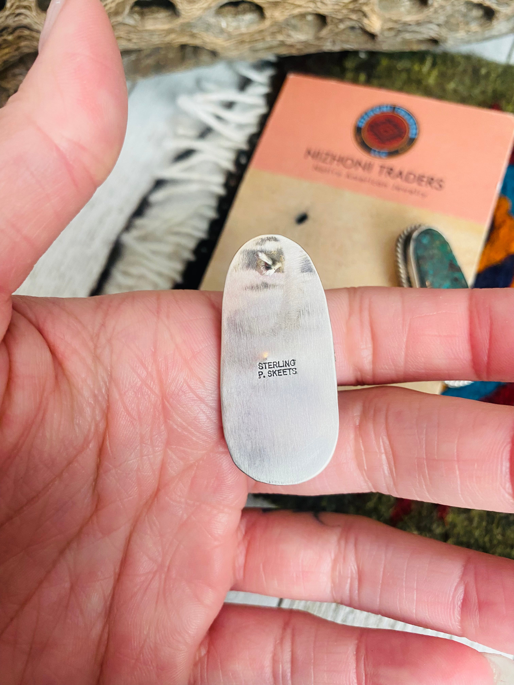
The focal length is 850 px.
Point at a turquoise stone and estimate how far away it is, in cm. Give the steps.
Position in the image: (435, 261)
Edges: (417, 233), (452, 287)
Apparent size = √((452 − 417)² + (287 − 233)²) = 64 px
Actual size ≈ 2.1 cm
Distance = focal length × actual size ÷ apparent size = 850 × 2.1 ÷ 64 = 27.9 cm
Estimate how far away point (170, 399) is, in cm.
22.9
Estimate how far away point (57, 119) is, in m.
0.207
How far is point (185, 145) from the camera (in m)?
0.309
